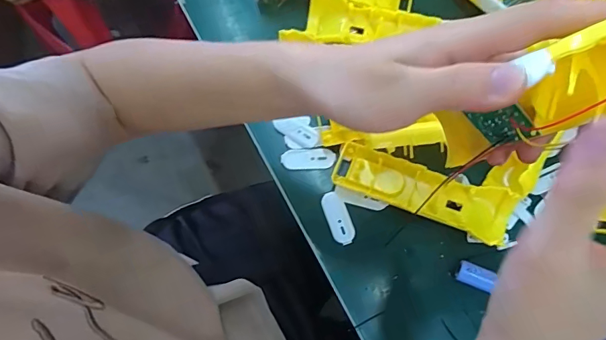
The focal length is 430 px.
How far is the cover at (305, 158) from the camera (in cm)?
41.0
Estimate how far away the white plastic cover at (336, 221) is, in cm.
39.6
